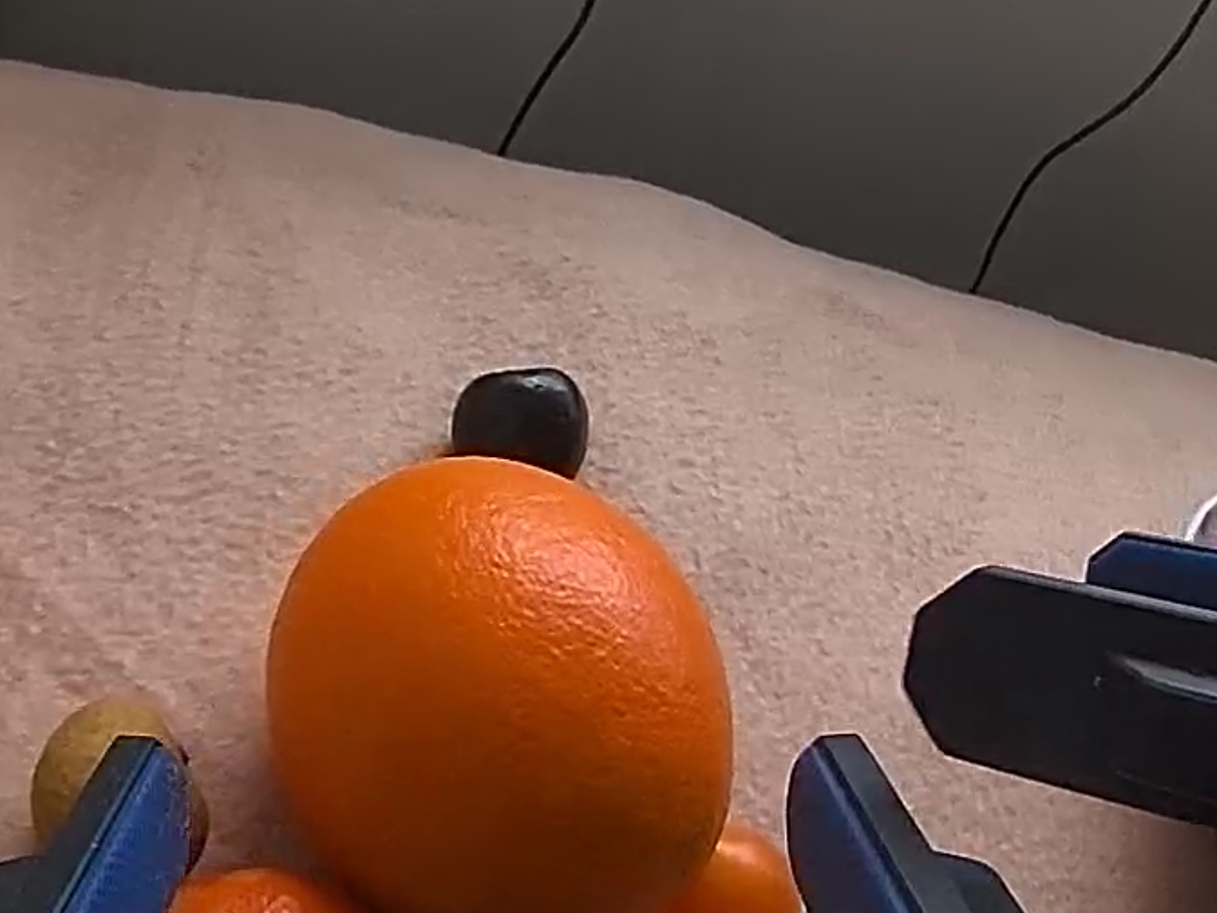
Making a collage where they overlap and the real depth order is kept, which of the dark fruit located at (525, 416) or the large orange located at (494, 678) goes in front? the large orange
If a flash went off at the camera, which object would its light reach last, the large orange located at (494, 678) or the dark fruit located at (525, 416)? the dark fruit
